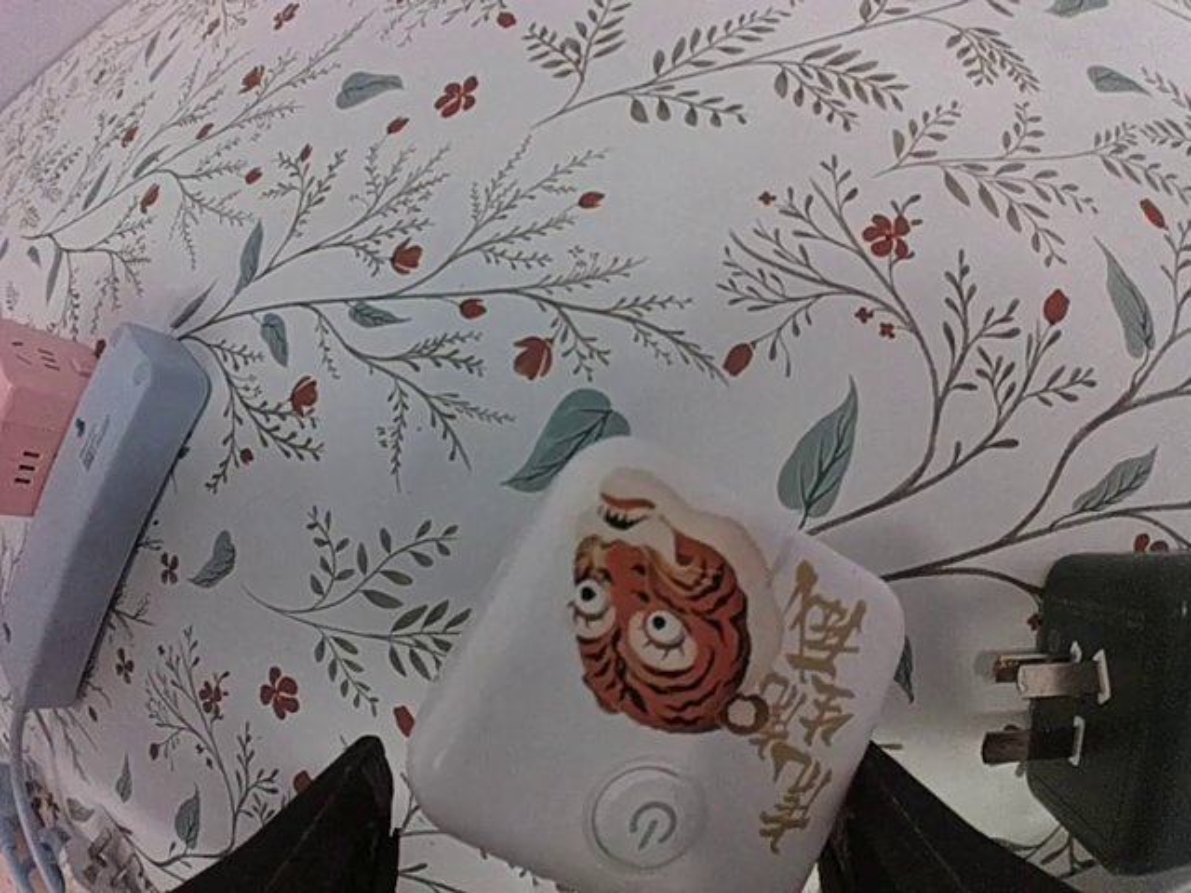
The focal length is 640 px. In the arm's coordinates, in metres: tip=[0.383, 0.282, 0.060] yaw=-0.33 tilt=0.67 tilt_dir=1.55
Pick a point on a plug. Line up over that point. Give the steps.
Plug: pixel (1102, 748)
Spot straight below the gripper: (605, 770)
Offset right in the image ≈ 0.089 m
Offset up in the image ≈ -0.007 m, after correcting for the viewing angle (in raw pixels, the point is above the landing spot)
Image right, in the arm's axes = (cos(yaw), sin(yaw)) = (cos(-0.33), sin(-0.33)) = (0.946, -0.324)
Image up, in the arm's axes = (-sin(yaw), cos(yaw)) = (0.324, 0.946)
Move = offset right * image right + offset up * image up = 0.089 * (0.946, -0.324) + (-0.007) * (0.324, 0.946) = (0.082, -0.035) m
Goal = tip + move = (0.383, 0.282) + (0.082, -0.035) = (0.465, 0.247) m
Distance to move = sqrt(0.082^2 + (-0.035)^2) = 0.089 m
Already lined up (within 0.02 m)? 0.089 >= 0.02, so no
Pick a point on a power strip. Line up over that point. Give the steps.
Power strip: pixel (146, 391)
Spot straight below the gripper: (605, 770)
Offset right in the image ≈ -0.159 m
Offset up in the image ≈ 0.087 m
Image right, in the arm's axes = (cos(yaw), sin(yaw)) = (cos(-0.33), sin(-0.33)) = (0.946, -0.324)
Image up, in the arm's axes = (-sin(yaw), cos(yaw)) = (0.324, 0.946)
Move = offset right * image right + offset up * image up = -0.159 * (0.946, -0.324) + 0.087 * (0.324, 0.946) = (-0.122, 0.134) m
Goal = tip + move = (0.383, 0.282) + (-0.122, 0.134) = (0.261, 0.416) m
Distance to move = sqrt((-0.122)^2 + 0.134^2) = 0.181 m
Already lined up (within 0.02 m)? 0.181 >= 0.02, so no
